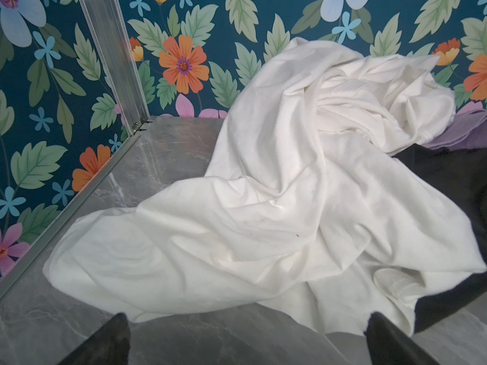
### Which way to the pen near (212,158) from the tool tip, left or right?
I can't spot any pen.

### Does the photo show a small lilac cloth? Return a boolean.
true

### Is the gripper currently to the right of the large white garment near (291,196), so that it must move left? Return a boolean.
false

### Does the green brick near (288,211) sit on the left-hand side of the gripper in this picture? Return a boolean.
I can't answer that: there isn't a green brick in the photo.

